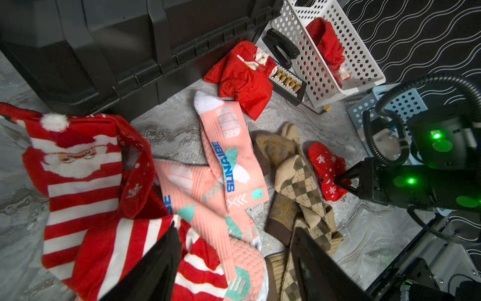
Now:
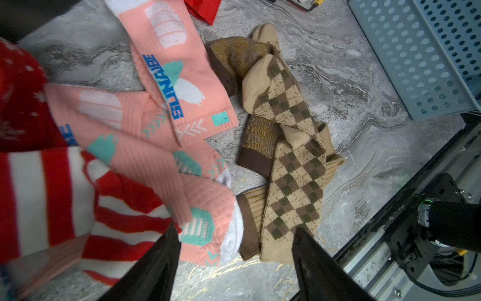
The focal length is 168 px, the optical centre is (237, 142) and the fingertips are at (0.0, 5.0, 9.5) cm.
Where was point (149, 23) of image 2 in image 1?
[218, 120]
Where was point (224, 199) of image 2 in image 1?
[258, 262]
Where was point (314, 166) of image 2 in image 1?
[322, 241]
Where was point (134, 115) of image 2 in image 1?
[200, 184]
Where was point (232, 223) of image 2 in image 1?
[264, 284]
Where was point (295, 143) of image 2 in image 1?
[311, 223]
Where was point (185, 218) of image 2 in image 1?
[231, 275]
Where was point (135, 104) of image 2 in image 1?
[201, 176]
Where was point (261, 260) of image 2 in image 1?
out of view
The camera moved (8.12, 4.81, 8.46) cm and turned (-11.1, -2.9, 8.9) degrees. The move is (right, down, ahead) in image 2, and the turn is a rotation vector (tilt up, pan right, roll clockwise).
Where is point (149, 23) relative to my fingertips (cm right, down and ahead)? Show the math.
Same point in image 1: (218, 120)
Lens distortion: small
Without the rotation = (218, 120) rotated by (11.1, 2.9, -8.9) degrees = (220, 89)
Parallax in x = 220 - 149 = 71 px
Pixels from centre = 220 - 237 = -17 px
Depth = (focal length × move right - pixels from centre × move ahead) / parallax = (168 × 8.12 - (-17) × 8.46) / 71 = (1364.16 - (-143.82)) / 71 = 1507.98 / 71 = 21.2 cm
Right of the camera ≈ -11.1 cm
Down from the camera ≈ -14.1 cm
From the fingertips = (right, down, depth) - fingertips = (-11.1, -14.1, 21.2) - (0.0, 5.0, 9.5) = (-11.1, -19.1, 11.7) cm
Between the fingers? no
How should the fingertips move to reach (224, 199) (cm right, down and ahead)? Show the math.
Same point in image 1: (258, 262)
Lens distortion: small
Without the rotation = (258, 262) rotated by (11.1, 2.9, -8.9) degrees = (278, 215)
Parallax in x = 278 - 224 = 54 px
Pixels from centre = 278 - 237 = 41 px
Depth = (focal length × move right - pixels from centre × move ahead) / parallax = (168 × 8.12 - 41 × 8.46) / 54 = (1364.16 - 346.86) / 54 = 1017.3 / 54 = 18.8 cm
Right of the camera ≈ -1.5 cm
Down from the camera ≈ 5.9 cm
From the fingertips = (right, down, depth) - fingertips = (-1.5, 5.9, 18.8) - (0.0, 5.0, 9.5) = (-1.5, 0.9, 9.3) cm
Between the fingers? no
